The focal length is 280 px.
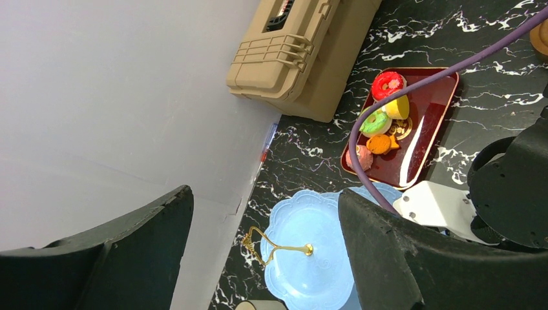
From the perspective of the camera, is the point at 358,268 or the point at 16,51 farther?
the point at 16,51

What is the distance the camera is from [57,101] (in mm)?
563

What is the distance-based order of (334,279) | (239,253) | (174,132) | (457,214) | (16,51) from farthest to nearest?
1. (239,253)
2. (174,132)
3. (16,51)
4. (334,279)
5. (457,214)

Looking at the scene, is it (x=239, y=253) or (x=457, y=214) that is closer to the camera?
(x=457, y=214)

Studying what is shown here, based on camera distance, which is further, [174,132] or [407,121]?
[174,132]

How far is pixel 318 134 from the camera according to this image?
2.316 ft

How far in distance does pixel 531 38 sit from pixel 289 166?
0.516m

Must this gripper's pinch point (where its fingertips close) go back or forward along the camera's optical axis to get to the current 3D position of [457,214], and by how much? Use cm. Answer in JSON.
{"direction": "forward", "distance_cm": 10.2}

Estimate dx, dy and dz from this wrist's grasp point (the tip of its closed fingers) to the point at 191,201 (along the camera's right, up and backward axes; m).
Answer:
(-0.039, -0.006, -0.001)

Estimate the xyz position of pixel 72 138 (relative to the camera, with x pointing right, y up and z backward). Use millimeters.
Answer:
(-417, 41, -586)

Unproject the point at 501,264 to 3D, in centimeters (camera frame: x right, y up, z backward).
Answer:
(3.8, -1.8, -4.5)

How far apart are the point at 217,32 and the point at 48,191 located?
0.529 meters

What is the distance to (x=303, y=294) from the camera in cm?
34.8

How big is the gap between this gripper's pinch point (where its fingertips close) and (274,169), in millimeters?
635

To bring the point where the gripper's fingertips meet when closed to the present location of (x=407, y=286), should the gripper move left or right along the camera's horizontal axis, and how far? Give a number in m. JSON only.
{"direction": "right", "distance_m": 0.040}

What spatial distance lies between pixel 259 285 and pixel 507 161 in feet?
2.068

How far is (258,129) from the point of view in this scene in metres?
0.829

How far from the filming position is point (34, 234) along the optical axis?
57.5 cm

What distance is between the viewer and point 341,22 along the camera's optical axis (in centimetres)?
61.2

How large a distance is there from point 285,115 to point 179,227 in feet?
2.358

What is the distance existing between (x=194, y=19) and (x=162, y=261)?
700 mm

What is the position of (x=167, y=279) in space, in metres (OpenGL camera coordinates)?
(-0.042, -0.050, -0.113)

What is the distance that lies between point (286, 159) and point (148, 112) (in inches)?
14.36

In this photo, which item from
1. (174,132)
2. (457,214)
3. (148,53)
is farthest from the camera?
(174,132)

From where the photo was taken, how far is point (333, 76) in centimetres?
64.0

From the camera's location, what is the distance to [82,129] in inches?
23.39

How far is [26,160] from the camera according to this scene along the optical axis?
55.0cm
